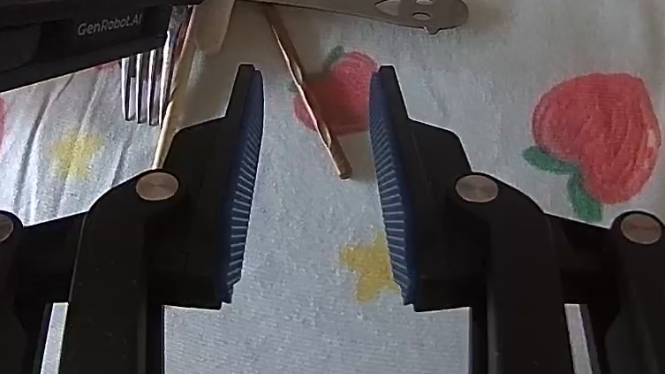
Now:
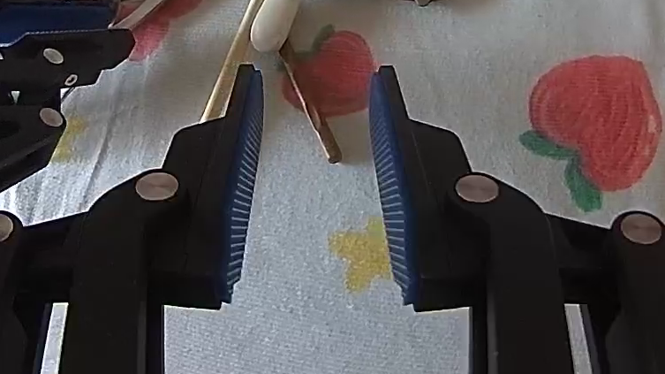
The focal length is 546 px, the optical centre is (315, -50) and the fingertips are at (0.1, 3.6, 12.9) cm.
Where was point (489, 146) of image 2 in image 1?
[492, 160]
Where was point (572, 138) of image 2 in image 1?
[574, 153]
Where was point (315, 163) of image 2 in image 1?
[326, 179]
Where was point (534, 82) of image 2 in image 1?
[537, 100]
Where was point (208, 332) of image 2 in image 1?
[223, 341]
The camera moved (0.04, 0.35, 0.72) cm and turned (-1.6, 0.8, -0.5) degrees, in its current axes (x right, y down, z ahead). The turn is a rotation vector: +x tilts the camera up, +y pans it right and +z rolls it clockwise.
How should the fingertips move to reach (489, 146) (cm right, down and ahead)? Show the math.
Same point in image 1: (492, 160)
Lens distortion: too large to triangulate
Estimated depth ~ 16.5 cm
Right of the camera ~ 5.7 cm
Down from the camera ~ 6.4 cm
From the fingertips = (right, down, depth) - fingertips = (5.7, 6.4, 16.5) - (0.1, 3.6, 12.9) = (5.6, 2.8, 3.6) cm
Would closing now pinch that exact spot? no
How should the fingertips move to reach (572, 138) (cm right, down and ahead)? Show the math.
Same point in image 1: (574, 153)
Lens distortion: too large to triangulate
Estimated depth ~ 15.8 cm
Right of the camera ~ 8.5 cm
Down from the camera ~ 6.2 cm
From the fingertips = (right, down, depth) - fingertips = (8.5, 6.2, 15.8) - (0.1, 3.6, 12.9) = (8.4, 2.6, 2.9) cm
Would closing now pinch that exact spot? no
